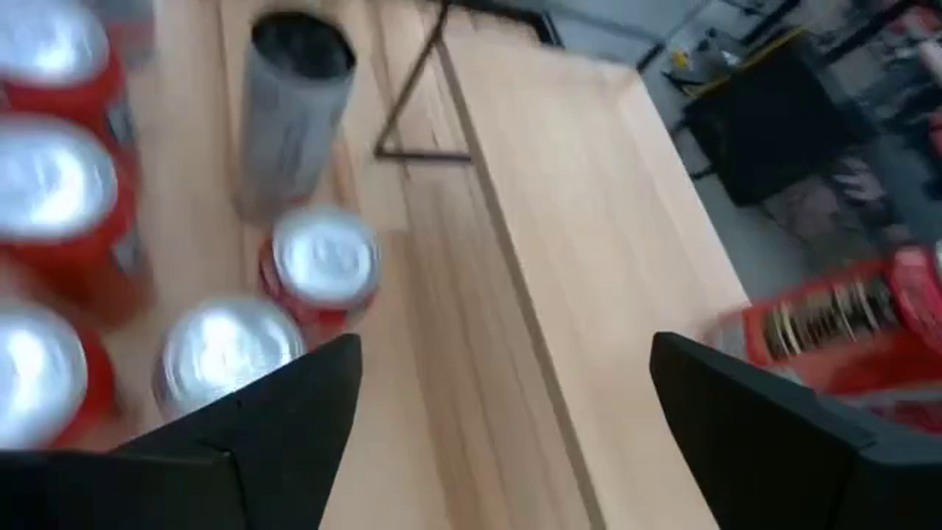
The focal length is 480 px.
(1) If the gripper ignored the item closer to the image's top edge, which of the red can at <61, 61> or the Coke can at <318, 256> would it pick? Answer in JSON.
Solution: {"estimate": "the Coke can"}
(2) If the Coke can at <318, 256> were pushed sideways until it fit snugly against the red can at <61, 61>, which way would it travel in the photo, right or left? Answer in JSON.
Solution: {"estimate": "left"}
(3) If the gripper visits the Coke can at <318, 256> and then comes home, is the homeward part of the trip rightward as seen from the wrist camera? Answer in JSON.
Solution: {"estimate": "yes"}
(4) Would the tall silver can at <302, 59> have to move rightward in the picture to reach its centre? Answer in JSON.
Solution: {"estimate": "yes"}
(5) Suppose the robot is aiming for the tall silver can at <302, 59> but is positioned above the red can at <61, 61> by mistake. To fix this, should it move right or left? Answer in JSON.
Solution: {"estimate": "right"}
